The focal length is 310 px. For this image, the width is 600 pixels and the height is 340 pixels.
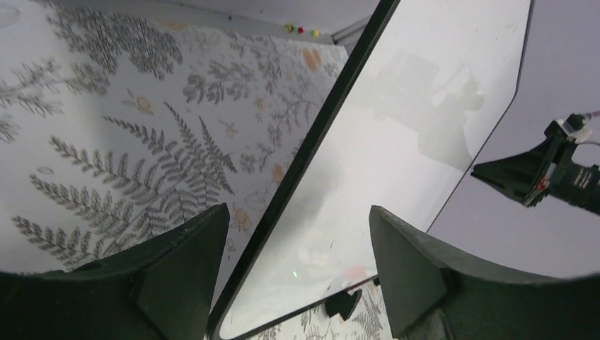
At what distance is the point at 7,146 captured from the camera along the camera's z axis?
119 millimetres

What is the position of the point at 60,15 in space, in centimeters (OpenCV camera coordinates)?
(-12.1, -7.9, 15.1)

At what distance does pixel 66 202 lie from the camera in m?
0.131

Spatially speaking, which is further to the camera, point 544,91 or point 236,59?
point 544,91

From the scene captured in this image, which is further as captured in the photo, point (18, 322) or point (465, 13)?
point (465, 13)

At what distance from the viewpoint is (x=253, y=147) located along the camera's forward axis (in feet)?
0.867

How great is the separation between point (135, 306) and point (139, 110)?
0.139m

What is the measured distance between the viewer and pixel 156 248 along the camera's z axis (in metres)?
0.087

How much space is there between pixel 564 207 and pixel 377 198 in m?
0.667

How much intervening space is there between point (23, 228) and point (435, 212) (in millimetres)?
446

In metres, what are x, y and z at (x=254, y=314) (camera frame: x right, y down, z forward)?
(-0.026, 0.076, 0.165)

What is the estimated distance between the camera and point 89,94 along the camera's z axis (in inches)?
6.00

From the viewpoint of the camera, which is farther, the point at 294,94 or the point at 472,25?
the point at 294,94

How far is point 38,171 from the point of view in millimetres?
125

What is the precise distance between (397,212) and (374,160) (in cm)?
12.2

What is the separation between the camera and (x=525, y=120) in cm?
61.3

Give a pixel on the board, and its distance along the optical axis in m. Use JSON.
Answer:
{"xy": [396, 120], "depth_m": 0.172}

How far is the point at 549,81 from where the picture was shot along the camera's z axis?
1.898ft
